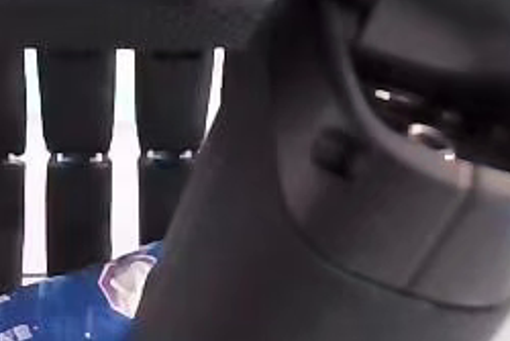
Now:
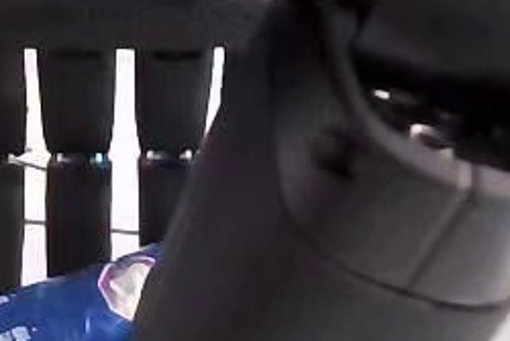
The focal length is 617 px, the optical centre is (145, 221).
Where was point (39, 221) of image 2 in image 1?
moved
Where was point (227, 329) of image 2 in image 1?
on the gripper
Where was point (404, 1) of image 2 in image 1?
on the gripper
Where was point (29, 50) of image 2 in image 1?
on the gripper
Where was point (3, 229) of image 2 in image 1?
on the gripper
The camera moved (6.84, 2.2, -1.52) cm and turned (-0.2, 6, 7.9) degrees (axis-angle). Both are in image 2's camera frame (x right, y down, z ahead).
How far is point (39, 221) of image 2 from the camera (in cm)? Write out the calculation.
Match in image 1: it moved, so can't triangulate
Depth ≈ 5.5 cm
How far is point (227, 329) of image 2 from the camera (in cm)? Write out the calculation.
Match in image 1: it moves with the camera, so can't triangulate
Depth ≈ 9.0 cm
